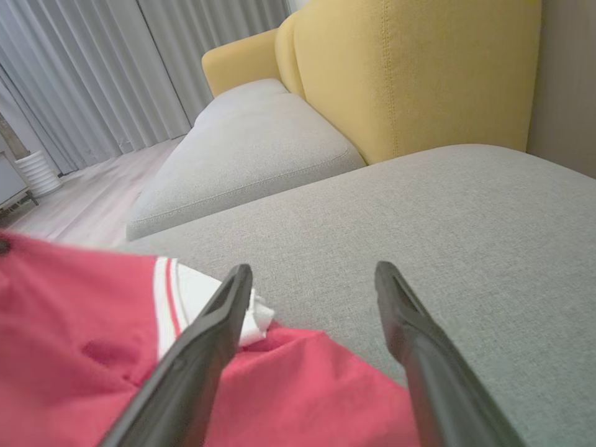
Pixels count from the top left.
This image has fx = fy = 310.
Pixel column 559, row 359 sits 16 centimetres from the camera.
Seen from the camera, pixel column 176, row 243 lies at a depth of 40 centimetres.
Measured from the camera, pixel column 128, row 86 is 341 centimetres away.
